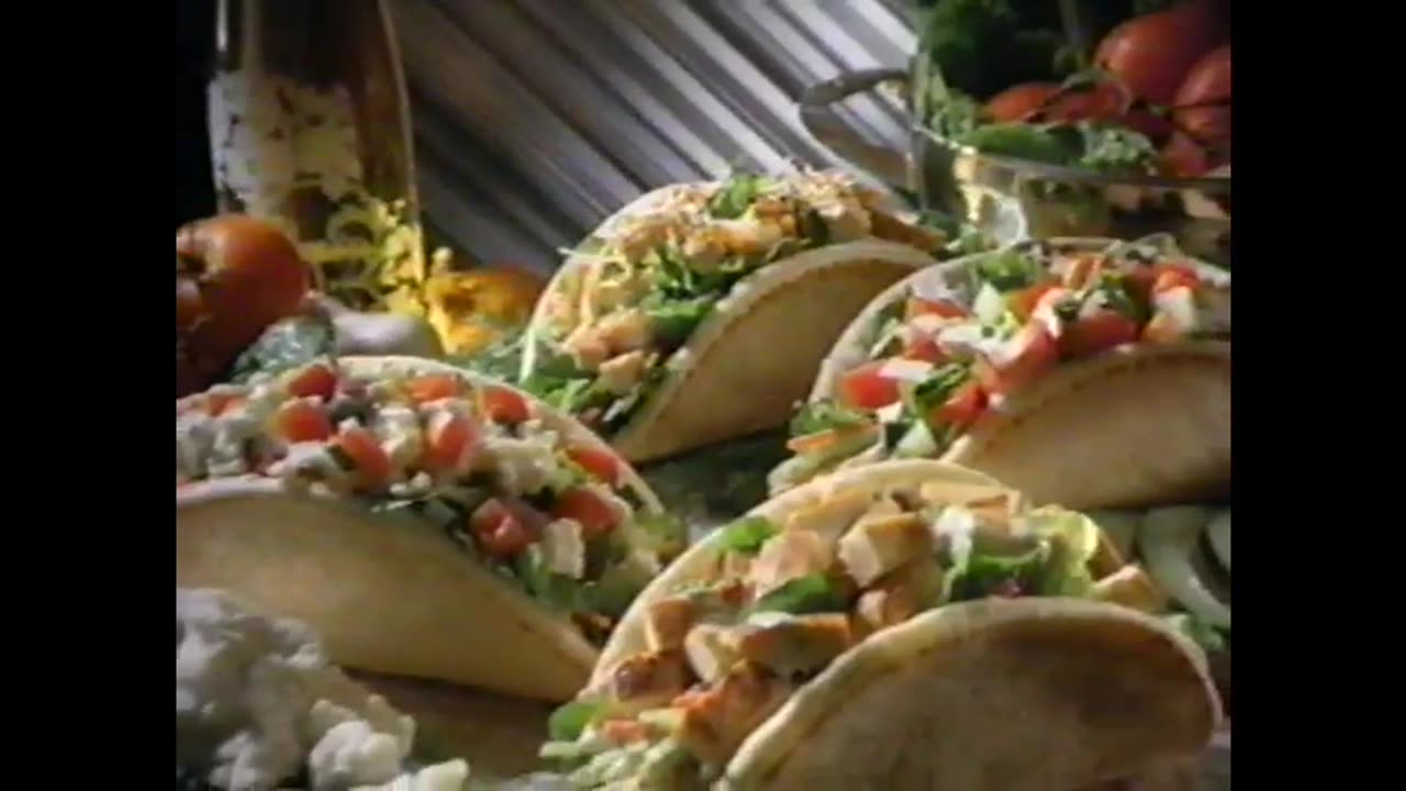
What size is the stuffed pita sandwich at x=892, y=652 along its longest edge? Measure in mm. 162mm.
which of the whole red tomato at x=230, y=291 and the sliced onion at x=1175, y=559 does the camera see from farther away The whole red tomato.
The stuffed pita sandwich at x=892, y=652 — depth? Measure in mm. 840mm.
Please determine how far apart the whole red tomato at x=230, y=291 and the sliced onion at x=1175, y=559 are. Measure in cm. 35.7cm.
